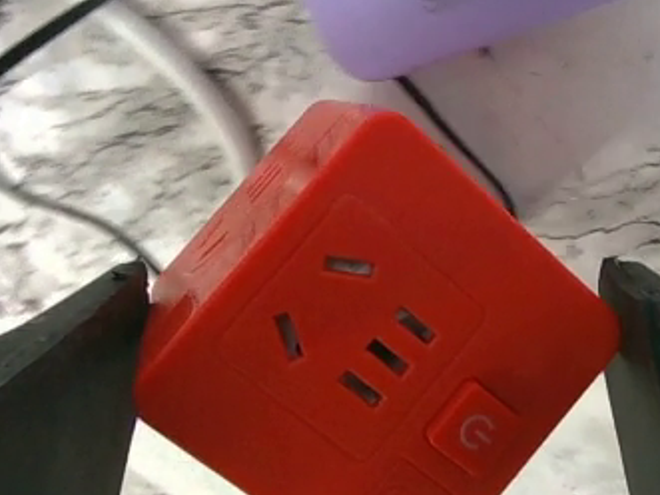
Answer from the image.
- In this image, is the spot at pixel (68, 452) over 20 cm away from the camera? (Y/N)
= N.
